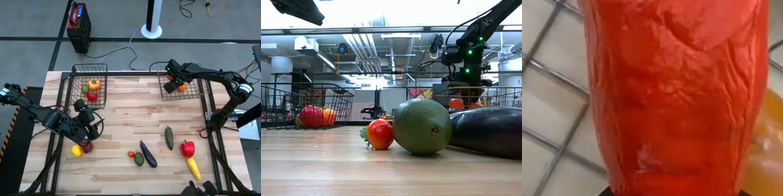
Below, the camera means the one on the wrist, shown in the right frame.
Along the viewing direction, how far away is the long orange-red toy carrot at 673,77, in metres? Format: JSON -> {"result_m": 0.076}
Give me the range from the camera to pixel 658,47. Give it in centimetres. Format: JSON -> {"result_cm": 7.4}
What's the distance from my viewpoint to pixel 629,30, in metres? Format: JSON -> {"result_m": 0.074}
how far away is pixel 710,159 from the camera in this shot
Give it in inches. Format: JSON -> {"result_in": 3.2}
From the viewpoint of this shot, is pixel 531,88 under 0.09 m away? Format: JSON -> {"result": false}
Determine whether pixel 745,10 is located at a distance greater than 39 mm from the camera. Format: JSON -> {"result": true}
